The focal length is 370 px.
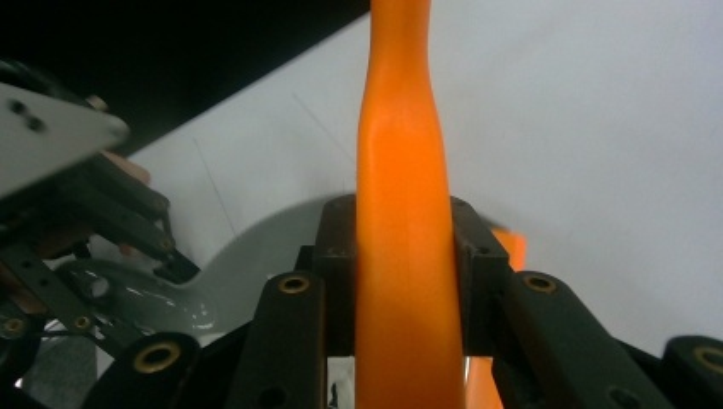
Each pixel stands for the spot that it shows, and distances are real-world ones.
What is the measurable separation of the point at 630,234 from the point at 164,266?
0.757ft

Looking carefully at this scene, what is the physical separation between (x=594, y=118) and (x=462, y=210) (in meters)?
0.166

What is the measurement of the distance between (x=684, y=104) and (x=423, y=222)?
0.208 m

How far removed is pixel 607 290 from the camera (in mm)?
160

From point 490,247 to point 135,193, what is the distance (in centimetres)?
17.8

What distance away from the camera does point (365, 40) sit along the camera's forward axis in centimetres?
32.8

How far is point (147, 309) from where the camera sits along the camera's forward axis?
0.190m

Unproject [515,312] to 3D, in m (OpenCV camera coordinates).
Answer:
(0.028, 0.019, 0.067)

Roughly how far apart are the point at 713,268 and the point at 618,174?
0.057 metres

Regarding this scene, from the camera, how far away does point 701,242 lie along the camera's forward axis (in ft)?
0.523

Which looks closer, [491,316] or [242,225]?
[491,316]

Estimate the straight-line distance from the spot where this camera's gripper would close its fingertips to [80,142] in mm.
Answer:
117

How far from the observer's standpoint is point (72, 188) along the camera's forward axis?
0.550 ft

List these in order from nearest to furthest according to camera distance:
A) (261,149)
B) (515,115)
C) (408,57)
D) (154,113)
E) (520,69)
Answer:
(408,57)
(515,115)
(520,69)
(261,149)
(154,113)

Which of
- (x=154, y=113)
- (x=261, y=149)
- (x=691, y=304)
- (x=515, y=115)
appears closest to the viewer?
(x=691, y=304)

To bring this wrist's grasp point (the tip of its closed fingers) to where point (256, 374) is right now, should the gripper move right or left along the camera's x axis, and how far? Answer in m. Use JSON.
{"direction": "left", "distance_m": 0.023}

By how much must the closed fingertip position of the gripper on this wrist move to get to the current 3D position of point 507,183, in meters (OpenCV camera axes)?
(0.073, -0.021, 0.093)

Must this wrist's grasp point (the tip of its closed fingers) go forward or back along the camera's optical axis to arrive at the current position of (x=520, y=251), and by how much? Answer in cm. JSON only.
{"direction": "forward", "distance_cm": 6.4}

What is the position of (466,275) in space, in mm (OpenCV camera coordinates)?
(23, 15, 79)

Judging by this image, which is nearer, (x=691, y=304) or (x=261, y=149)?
(x=691, y=304)

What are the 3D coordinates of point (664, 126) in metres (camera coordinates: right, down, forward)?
(0.163, -0.042, 0.196)

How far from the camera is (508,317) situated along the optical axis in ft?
0.228

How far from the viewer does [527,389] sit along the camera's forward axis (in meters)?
0.065

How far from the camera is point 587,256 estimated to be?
171 mm

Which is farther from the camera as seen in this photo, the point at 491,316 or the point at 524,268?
the point at 524,268

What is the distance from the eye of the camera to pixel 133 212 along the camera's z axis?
7.35 inches

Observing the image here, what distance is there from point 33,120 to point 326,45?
25.8cm
